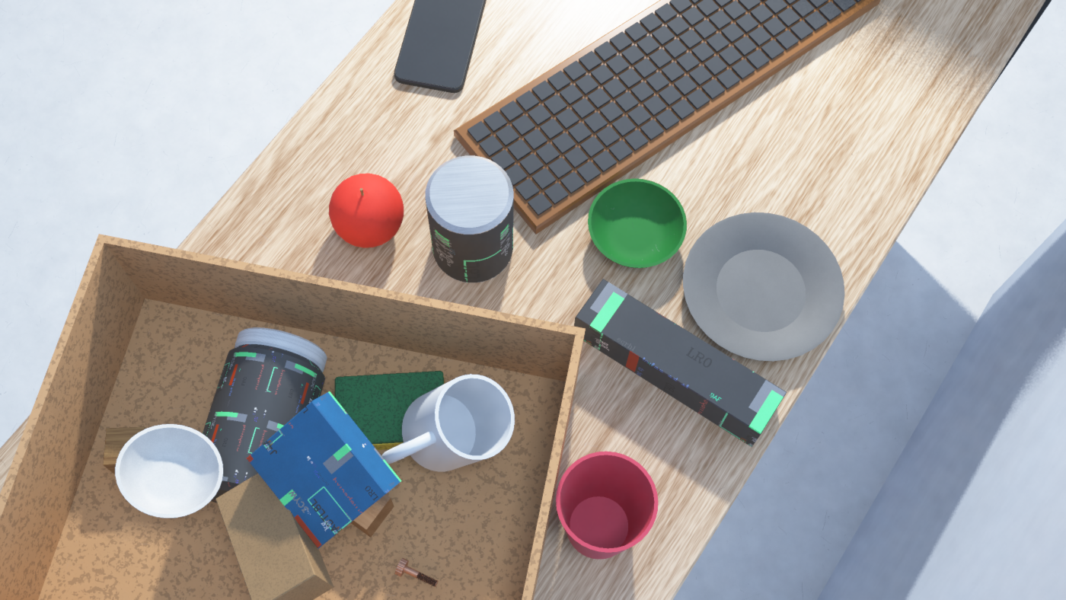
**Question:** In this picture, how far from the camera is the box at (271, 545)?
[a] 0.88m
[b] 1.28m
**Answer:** a

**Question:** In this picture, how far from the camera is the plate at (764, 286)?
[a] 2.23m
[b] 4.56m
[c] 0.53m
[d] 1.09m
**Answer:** d

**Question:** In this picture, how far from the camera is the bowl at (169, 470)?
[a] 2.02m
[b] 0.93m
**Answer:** b

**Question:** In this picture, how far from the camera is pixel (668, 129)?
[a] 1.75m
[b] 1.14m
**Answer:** b

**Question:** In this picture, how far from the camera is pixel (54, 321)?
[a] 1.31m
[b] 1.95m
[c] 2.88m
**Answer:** b

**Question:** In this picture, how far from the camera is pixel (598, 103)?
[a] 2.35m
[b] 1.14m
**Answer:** b

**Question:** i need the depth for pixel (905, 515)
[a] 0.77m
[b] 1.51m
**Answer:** b

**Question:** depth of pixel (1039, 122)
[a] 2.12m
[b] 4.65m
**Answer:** a

